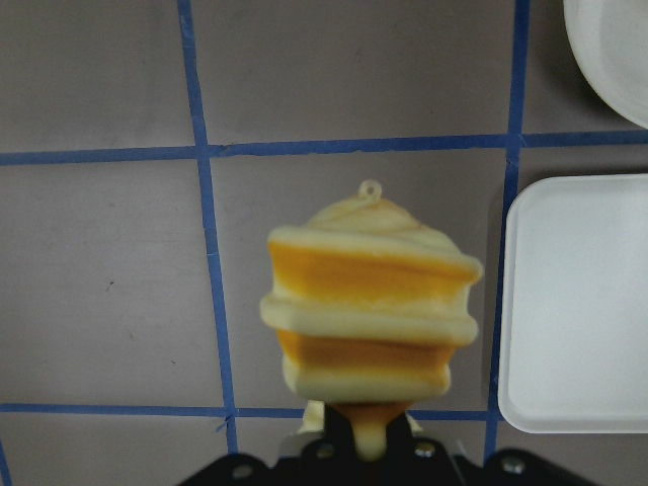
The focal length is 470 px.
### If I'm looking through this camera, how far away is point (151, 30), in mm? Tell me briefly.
From the lens, point (151, 30) is about 348 mm away.

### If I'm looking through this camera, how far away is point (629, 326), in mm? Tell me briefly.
From the lens, point (629, 326) is about 382 mm away.

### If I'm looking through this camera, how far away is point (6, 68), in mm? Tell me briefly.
From the lens, point (6, 68) is about 365 mm away.

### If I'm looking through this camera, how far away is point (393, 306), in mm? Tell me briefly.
From the lens, point (393, 306) is about 131 mm away.

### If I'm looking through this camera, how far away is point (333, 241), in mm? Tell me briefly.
From the lens, point (333, 241) is about 126 mm away.

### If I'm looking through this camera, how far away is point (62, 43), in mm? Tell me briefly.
From the lens, point (62, 43) is about 356 mm away.

